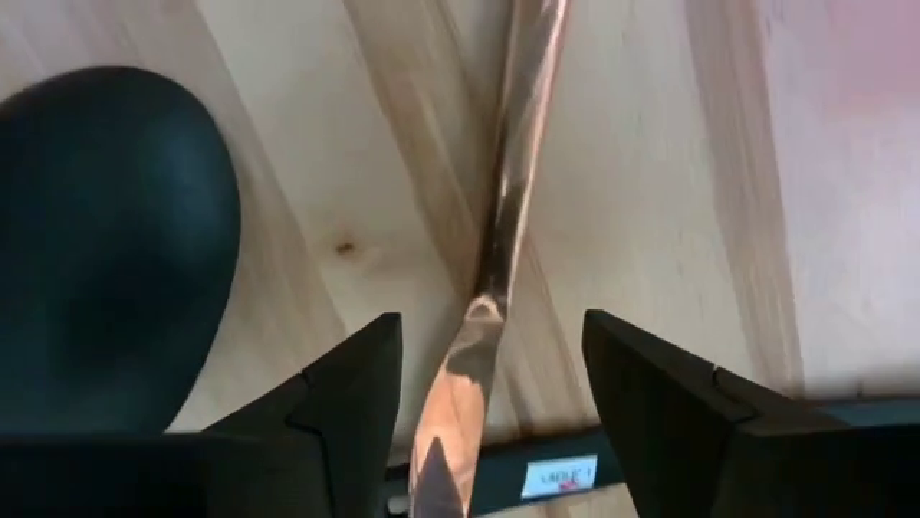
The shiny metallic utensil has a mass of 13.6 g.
**To line the hand up with the point @ <99, 246>, how far left or right, and how far up or down?**
It needs 86 millimeters to the left and 23 millimeters up.

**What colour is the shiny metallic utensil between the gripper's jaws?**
Copper

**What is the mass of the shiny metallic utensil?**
13.6 g

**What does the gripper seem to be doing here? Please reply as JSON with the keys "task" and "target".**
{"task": "reaching to grasp a utensil", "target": "shiny metallic utensil"}

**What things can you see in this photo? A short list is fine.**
Metallic utensil, dark rounded object, labelled dark bar, gripper jaws, wooden surface

